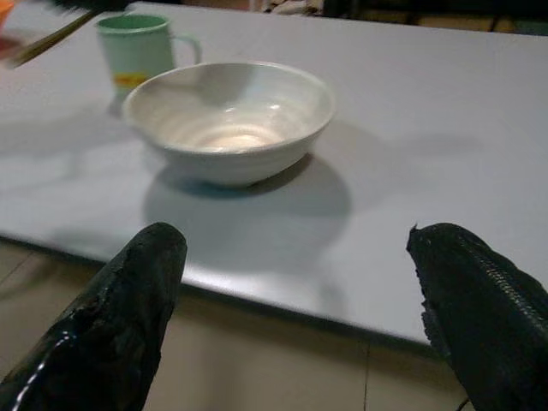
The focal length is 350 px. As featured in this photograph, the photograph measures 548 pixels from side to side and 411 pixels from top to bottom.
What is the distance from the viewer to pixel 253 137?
1.022 feet

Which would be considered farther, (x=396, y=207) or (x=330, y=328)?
(x=396, y=207)

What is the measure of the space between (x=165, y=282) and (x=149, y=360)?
18 mm

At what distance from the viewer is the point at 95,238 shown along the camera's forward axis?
24.1cm

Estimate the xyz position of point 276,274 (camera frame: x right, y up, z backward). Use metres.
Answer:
(0.002, -0.045, -0.220)

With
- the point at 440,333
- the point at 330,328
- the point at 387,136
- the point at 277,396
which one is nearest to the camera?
the point at 440,333

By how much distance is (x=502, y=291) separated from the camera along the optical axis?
0.216ft

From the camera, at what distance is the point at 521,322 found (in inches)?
2.37

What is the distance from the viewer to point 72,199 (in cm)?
27.0

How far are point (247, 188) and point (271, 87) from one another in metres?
0.101

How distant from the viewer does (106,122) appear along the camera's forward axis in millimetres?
351

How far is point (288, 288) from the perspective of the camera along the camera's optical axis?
0.212 m

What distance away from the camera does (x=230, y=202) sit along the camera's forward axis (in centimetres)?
26.6

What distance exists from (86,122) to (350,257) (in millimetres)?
295

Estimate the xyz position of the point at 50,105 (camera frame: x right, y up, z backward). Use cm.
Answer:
(-24.3, 10.6, -37.8)

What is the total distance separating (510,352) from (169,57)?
39.0 cm

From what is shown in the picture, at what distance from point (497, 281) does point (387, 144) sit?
27.0 cm

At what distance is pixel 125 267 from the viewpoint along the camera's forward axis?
0.232 feet

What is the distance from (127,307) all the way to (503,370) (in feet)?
0.229

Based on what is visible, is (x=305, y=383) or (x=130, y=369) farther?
(x=305, y=383)

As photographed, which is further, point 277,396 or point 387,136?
point 277,396

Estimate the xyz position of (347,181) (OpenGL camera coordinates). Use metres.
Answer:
(0.059, 0.017, -0.280)

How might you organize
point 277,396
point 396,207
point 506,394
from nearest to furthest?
point 506,394, point 396,207, point 277,396
